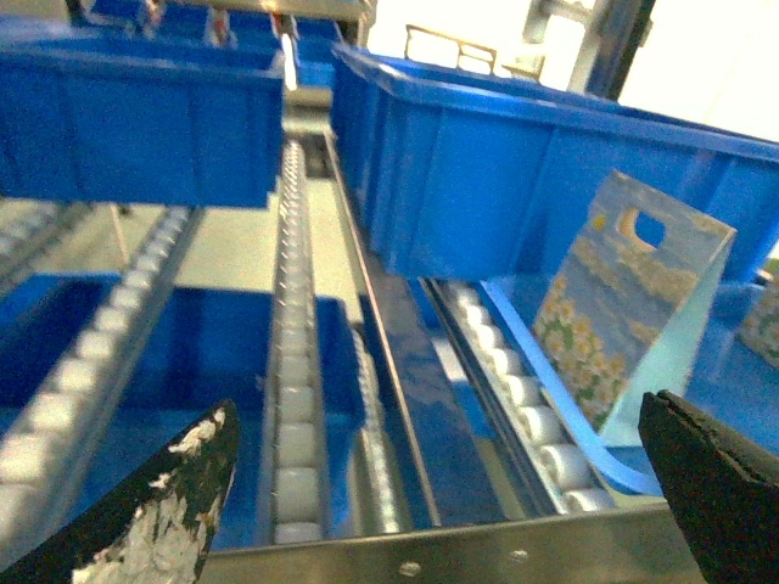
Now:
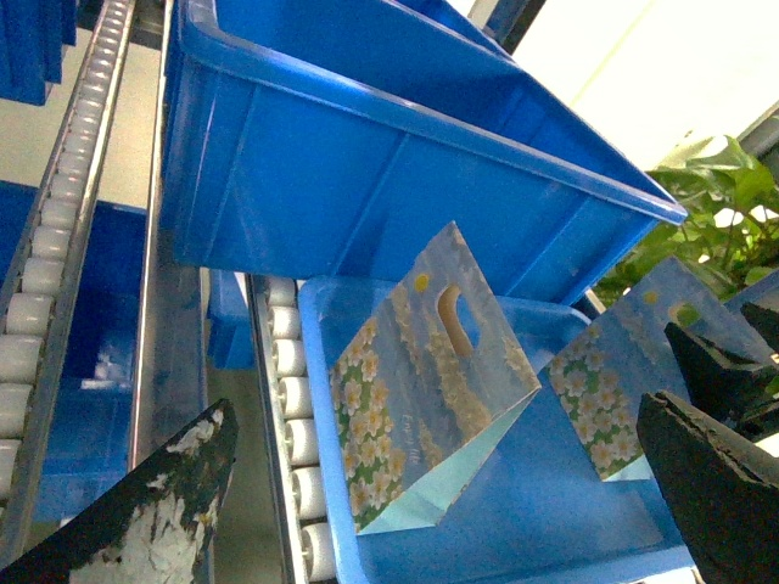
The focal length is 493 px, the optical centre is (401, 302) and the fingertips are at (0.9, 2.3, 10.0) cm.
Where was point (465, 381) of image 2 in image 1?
[662, 264]
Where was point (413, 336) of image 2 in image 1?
[602, 262]
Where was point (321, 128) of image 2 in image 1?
[489, 137]
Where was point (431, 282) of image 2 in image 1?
[607, 217]
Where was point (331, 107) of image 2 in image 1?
[495, 118]
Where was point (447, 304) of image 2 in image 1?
[627, 227]
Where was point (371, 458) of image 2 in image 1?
[589, 378]
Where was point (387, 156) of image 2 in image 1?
[543, 152]
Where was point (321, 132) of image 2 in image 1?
[489, 139]
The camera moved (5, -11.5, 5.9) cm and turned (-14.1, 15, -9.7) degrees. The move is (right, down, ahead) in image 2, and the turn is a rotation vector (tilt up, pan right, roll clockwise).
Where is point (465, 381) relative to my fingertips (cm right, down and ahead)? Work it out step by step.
Match in image 1: (662, 264)
Lens distortion: small
With the camera's turn undone = (662, 264) rotated by (14.1, -15, 9.7) degrees = (533, 179)
Disparity in y = 179 - 381 = -202 px
Pixels from centre = 179 - 302 = -123 px
Depth = (focal length × move down - pixels from centre × move ahead) / disparity = (493 × (-11.5) - (-123) × 5.9) / (-202) = (-5669.5 - (-725.7)) / (-202) = -4943.8 / (-202) = 24.5 cm
Right of the camera = (x - centre x) × depth / focal length = (465 - 401) × 24.5 / 493 = 3.2 cm
Down from the camera = (y - centre y) × depth / focal length = (381 - 302) × 24.5 / 493 = 3.9 cm
Offset = (right, down, depth) - fingertips = (3.2, 3.9, 24.5) - (0.9, 2.3, 10.0) = (2.3, 1.6, 14.5) cm
Between the fingers? no
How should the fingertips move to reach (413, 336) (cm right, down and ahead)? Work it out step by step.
Match in image 1: (602, 262)
Lens distortion: small
With the camera's turn undone = (602, 262) rotated by (14.1, -15, 9.7) degrees = (482, 166)
Disparity in y = 166 - 336 = -170 px
Pixels from centre = 166 - 302 = -136 px
Depth = (focal length × move down - pixels from centre × move ahead) / disparity = (493 × (-11.5) - (-136) × 5.9) / (-170) = (-5669.5 - (-802.4)) / (-170) = -4867.1 / (-170) = 28.6 cm
Right of the camera = (x - centre x) × depth / focal length = (413 - 401) × 28.6 / 493 = 0.7 cm
Down from the camera = (y - centre y) × depth / focal length = (336 - 302) × 28.6 / 493 = 2.0 cm
Offset = (right, down, depth) - fingertips = (0.7, 2.0, 28.6) - (0.9, 2.3, 10.0) = (-0.2, -0.3, 18.6) cm
Between the fingers? no
